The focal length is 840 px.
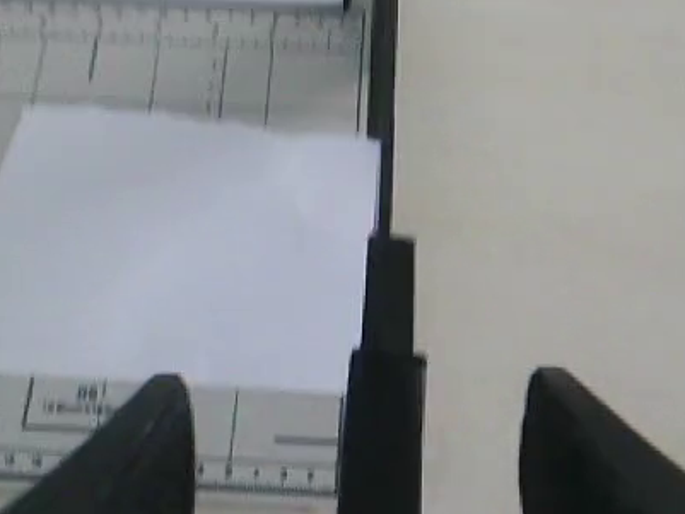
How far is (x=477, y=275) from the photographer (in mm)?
375

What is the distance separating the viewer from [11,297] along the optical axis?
33.8 cm

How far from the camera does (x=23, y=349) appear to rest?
33.2cm

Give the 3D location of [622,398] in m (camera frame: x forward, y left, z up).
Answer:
(0.359, -0.117, -0.059)

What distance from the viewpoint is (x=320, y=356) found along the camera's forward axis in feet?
1.079

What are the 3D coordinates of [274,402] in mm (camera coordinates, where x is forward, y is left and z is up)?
(324, 26, -54)

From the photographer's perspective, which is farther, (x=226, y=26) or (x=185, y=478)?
(x=226, y=26)

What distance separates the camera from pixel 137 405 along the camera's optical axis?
107 mm

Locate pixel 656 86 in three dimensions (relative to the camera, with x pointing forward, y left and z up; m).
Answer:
(0.400, -0.151, 0.082)

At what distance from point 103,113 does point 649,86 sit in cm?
25.4

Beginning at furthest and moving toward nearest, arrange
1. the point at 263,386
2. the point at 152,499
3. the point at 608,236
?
the point at 608,236
the point at 263,386
the point at 152,499

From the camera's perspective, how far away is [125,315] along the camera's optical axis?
336mm

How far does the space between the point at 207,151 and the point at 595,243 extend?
17.6cm

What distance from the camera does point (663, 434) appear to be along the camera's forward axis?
0.354 metres

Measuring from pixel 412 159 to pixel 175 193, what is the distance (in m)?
0.112

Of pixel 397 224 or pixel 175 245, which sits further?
pixel 397 224

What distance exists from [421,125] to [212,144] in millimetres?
102

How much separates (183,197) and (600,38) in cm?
21.7

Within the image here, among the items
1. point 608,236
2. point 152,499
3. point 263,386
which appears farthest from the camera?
point 608,236

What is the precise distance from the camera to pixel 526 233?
38.0cm

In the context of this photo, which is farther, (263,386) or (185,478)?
(263,386)

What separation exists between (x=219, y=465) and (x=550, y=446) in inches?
9.10

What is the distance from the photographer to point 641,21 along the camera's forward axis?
0.410m
